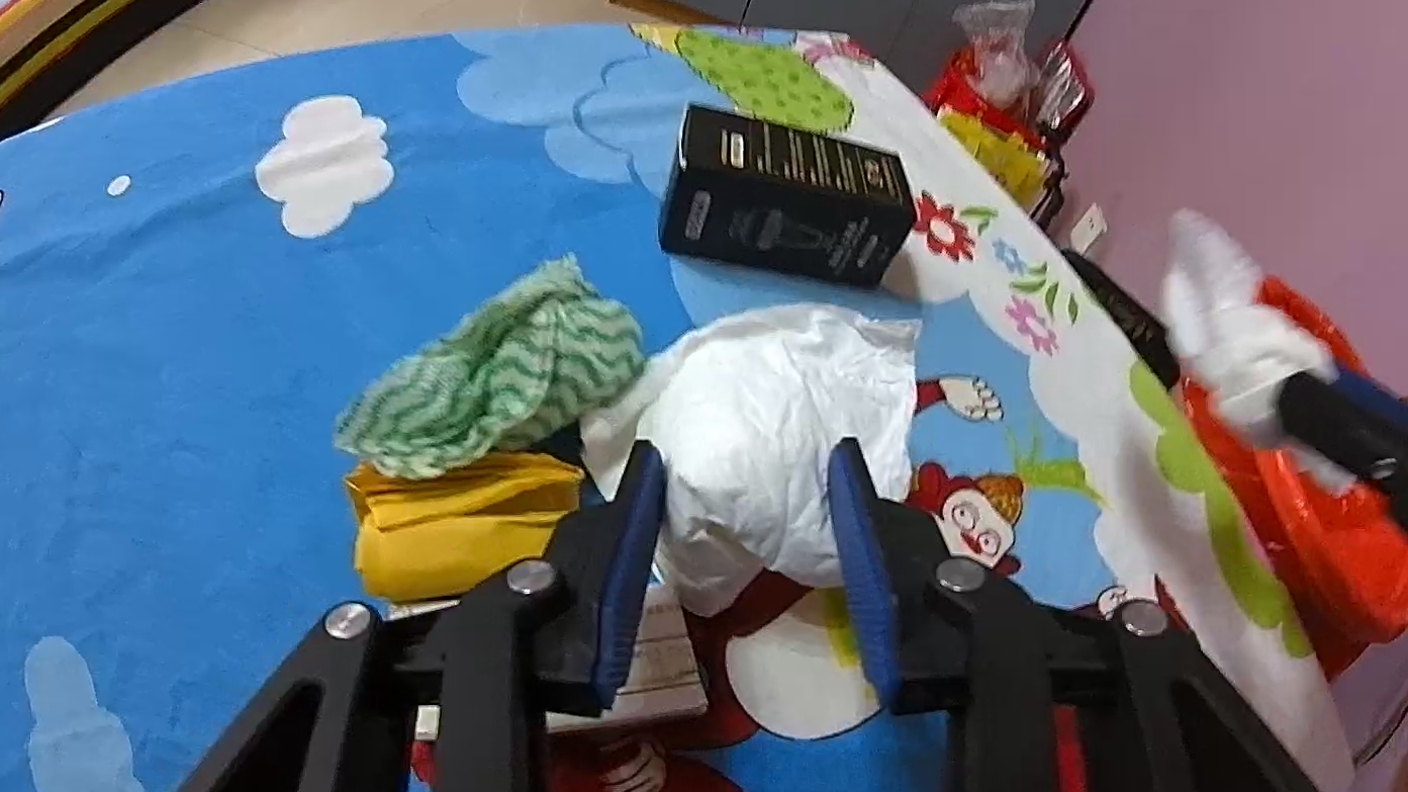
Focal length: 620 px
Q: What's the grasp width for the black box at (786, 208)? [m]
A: 0.053 meters
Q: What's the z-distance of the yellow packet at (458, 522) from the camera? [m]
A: 0.115 meters
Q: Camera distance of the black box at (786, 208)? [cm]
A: 20.4 centimeters
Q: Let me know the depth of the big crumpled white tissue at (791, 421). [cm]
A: 12.1 centimeters
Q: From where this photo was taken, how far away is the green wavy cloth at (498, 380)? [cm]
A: 13.3 centimeters
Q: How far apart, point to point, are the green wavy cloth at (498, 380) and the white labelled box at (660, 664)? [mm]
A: 73 millimeters
